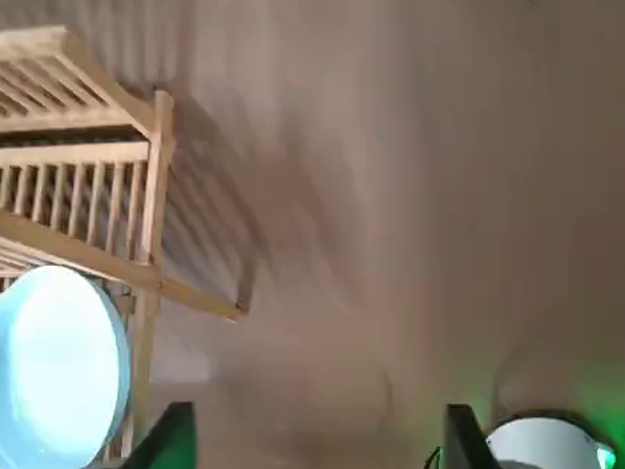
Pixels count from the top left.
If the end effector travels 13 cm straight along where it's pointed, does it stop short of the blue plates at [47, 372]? yes
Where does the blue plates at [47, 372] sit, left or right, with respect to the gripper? left
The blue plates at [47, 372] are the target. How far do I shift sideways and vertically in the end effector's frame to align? left by 28.3 cm; down by 11.4 cm
